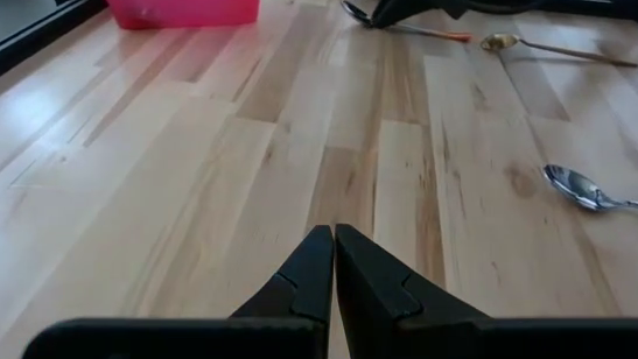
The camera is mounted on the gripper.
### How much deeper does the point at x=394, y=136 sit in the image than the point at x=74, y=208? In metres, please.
0.082

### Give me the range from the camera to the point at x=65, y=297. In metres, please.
0.197

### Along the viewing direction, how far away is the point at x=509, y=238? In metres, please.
0.253

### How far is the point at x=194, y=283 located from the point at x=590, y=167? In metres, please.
0.316

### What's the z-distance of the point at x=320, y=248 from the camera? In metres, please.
0.087

